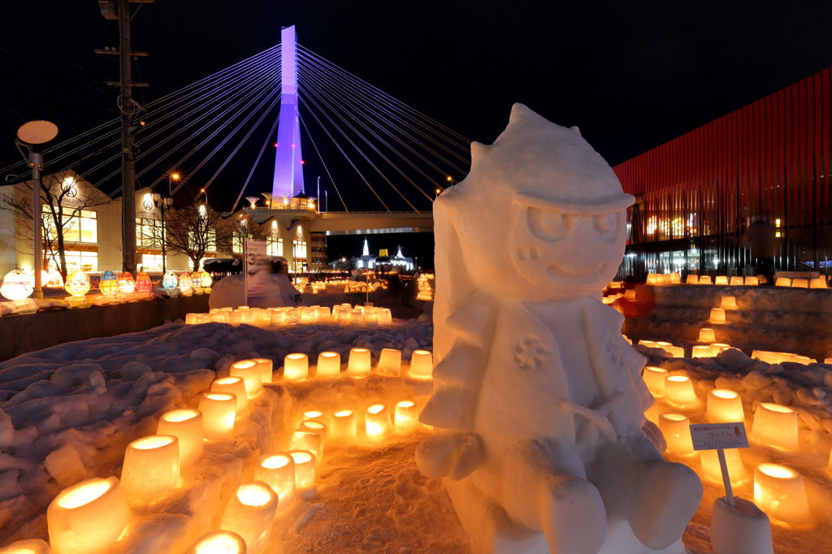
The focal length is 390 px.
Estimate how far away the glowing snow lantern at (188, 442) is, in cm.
173.3
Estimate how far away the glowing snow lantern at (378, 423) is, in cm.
257.2
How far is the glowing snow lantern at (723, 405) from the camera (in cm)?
240.8
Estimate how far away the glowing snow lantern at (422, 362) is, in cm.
314.5
